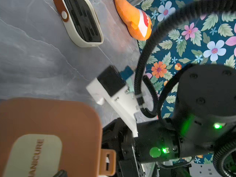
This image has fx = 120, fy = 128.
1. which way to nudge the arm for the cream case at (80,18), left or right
Left.
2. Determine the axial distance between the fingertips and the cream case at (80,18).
The cream case at (80,18) is 26.0 centimetres ahead.
